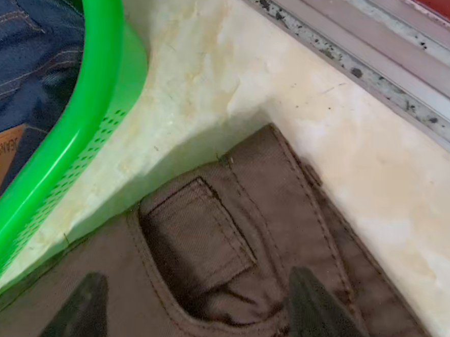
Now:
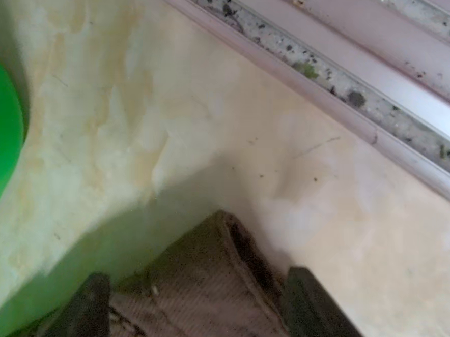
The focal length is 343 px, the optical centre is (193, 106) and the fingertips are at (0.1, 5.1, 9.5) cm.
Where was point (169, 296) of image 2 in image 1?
[240, 163]
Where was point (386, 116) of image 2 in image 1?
[374, 84]
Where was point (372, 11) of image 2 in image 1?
[370, 25]
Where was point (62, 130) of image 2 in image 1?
[169, 79]
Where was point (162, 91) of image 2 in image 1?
[239, 55]
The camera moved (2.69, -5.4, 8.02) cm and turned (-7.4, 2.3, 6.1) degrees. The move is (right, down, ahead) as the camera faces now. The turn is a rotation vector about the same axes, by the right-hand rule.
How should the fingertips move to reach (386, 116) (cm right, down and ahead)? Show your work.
Match in image 1: (374, 84)
Lens distortion: small
Without the rotation = (374, 84) rotated by (7.4, -2.3, -6.1) degrees = (355, 21)
Parallax in y = 21 - 116 = -95 px
Pixels from centre = 21 - 106 = -85 px
Depth = (focal length * move down - pixels from centre * move ahead) / parallax = (343 * (-5.4) - (-85) * 8.02) / (-95) = (-1852.2 - (-681.7)) / (-95) = -1170.5 / (-95) = 12.3 cm
Right of the camera = (x - centre x) * depth / focal length = (386 - 193) * 12.3 / 343 = 6.9 cm
Down from the camera = (y - centre y) * depth / focal length = (116 - 106) * 12.3 / 343 = 0.4 cm
From the fingertips = (right, down, depth) - fingertips = (6.9, 0.4, 12.3) - (0.1, 5.1, 9.5) = (6.8, -4.7, 2.8) cm
Is that point where the fingertips would close? no
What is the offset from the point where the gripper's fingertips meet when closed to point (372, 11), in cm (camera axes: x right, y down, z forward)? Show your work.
Match in image 1: (370, 25)
Lens distortion: small
Without the rotation = (370, 25) rotated by (7.4, -2.3, -6.1) degrees = (348, -40)
Parallax in y = -40 - 11 = -51 px
Pixels from centre = -40 - 106 = -146 px
Depth = (focal length * move down - pixels from centre * move ahead) / parallax = (343 * (-5.4) - (-146) * 8.02) / (-51) = (-1852.2 - (-1170.92)) / (-51) = -681.28 / (-51) = 13.4 cm
Right of the camera ≈ 7.0 cm
Down from the camera ≈ -3.4 cm
From the fingertips = (right, down, depth) - fingertips = (7.0, -3.4, 13.4) - (0.1, 5.1, 9.5) = (6.9, -8.5, 3.9) cm
Is that point where the fingertips would close? no
